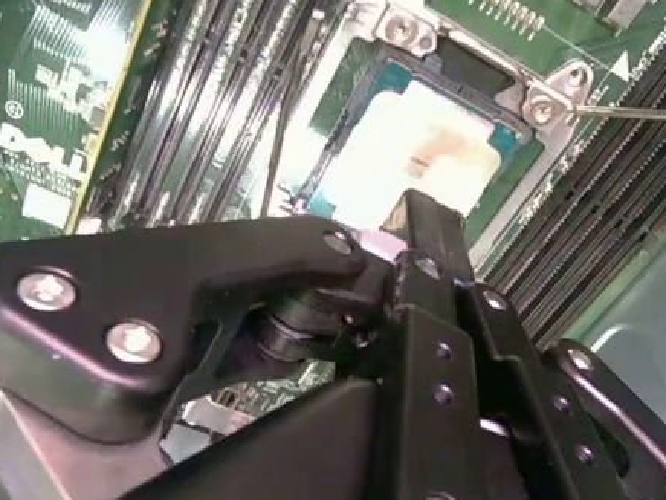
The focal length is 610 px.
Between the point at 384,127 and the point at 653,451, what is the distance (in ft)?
0.359

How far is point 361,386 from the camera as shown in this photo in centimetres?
8.5

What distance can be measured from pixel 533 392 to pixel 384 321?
0.088 ft

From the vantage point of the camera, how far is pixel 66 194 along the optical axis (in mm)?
199

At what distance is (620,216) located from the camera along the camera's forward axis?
0.186 m

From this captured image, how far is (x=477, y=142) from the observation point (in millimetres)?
174

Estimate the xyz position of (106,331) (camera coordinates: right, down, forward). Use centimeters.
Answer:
(-2.5, 0.9, 6.9)

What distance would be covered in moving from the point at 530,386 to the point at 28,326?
0.230 ft

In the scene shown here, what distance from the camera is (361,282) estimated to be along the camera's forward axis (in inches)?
4.41

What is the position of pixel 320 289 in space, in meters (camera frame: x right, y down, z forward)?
(-0.002, 0.007, 0.104)

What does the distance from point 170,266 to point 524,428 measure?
0.185ft

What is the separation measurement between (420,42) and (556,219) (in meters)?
0.071

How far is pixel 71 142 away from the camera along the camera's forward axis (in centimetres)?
19.0

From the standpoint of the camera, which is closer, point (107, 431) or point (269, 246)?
point (107, 431)

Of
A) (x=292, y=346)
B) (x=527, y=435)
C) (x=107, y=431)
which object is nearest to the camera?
(x=107, y=431)

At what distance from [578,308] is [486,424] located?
133mm

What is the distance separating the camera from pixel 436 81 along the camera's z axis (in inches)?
6.66

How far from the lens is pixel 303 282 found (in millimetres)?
101

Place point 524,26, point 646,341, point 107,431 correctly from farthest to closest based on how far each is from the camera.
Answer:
point 646,341 > point 524,26 > point 107,431

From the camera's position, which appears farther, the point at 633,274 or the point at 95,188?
the point at 633,274

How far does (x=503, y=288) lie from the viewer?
206 mm

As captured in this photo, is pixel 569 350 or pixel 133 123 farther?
pixel 133 123

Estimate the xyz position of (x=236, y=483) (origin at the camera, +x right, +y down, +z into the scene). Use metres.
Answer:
(-0.010, 0.024, 0.063)
